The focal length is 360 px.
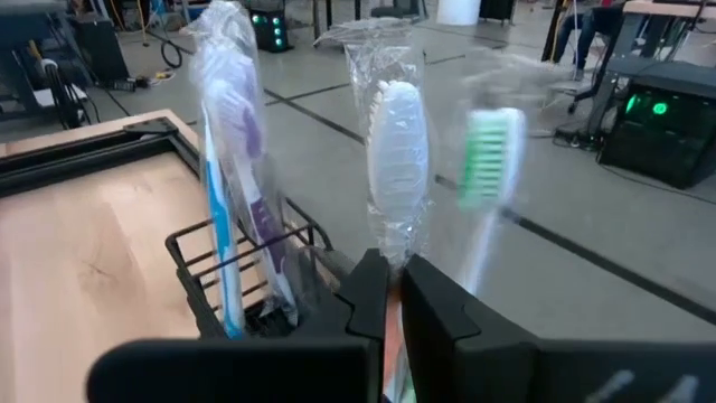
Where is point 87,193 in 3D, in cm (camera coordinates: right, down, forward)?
(-31.6, -1.1, 42.1)

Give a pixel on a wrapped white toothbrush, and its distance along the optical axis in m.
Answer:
(398, 146), 0.093 m

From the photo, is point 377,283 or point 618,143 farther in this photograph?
point 618,143

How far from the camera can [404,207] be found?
0.097 meters

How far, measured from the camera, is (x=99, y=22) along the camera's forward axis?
10.295 ft

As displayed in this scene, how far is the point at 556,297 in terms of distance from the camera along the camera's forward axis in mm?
1364

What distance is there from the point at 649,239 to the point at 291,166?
185.8 cm

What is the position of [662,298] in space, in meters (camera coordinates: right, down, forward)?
(1.148, 0.361, 1.356)

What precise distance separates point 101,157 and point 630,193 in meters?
2.336

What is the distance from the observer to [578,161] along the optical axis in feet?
7.341

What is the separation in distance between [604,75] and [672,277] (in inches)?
62.07

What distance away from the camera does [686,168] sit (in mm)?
1951

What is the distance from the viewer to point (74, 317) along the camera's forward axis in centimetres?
27.7

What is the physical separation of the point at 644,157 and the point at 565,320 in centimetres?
140.6

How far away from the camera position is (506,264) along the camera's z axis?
1.508 m

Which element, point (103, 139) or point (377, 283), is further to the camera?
point (103, 139)

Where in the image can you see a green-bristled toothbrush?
(487, 158)

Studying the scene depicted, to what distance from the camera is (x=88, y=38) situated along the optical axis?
3144 mm
